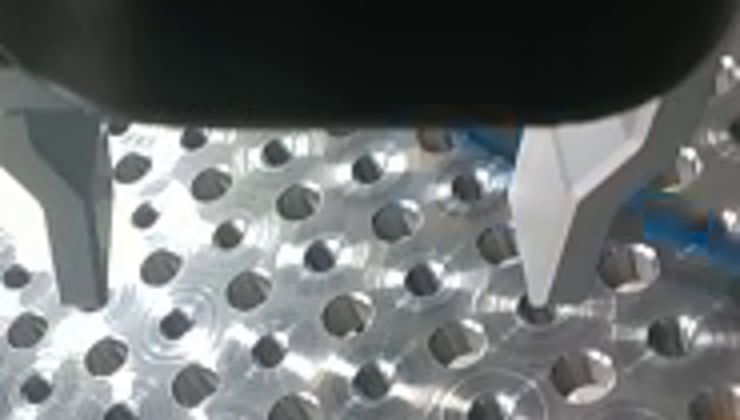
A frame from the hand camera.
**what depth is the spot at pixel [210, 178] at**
232 millimetres

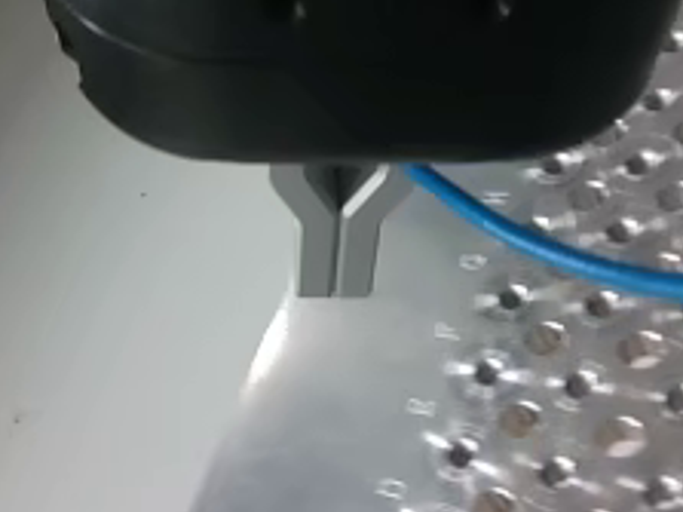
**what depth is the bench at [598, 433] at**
193 millimetres

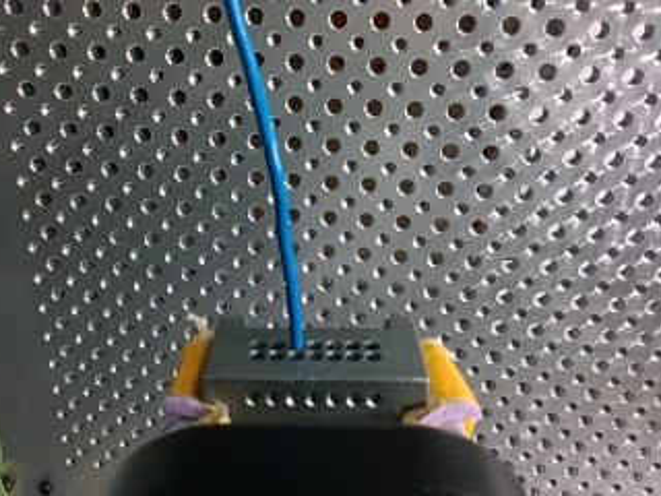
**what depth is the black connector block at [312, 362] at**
116 millimetres

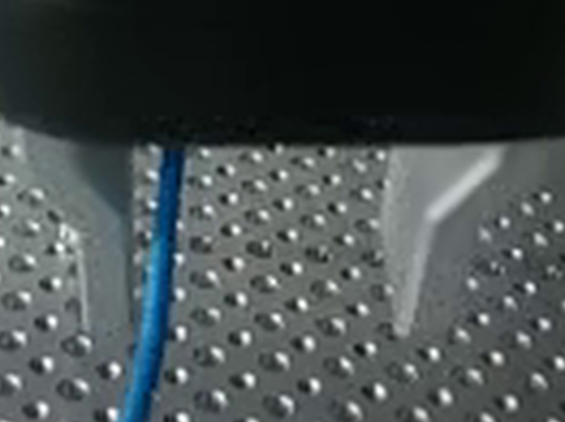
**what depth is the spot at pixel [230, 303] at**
425 millimetres

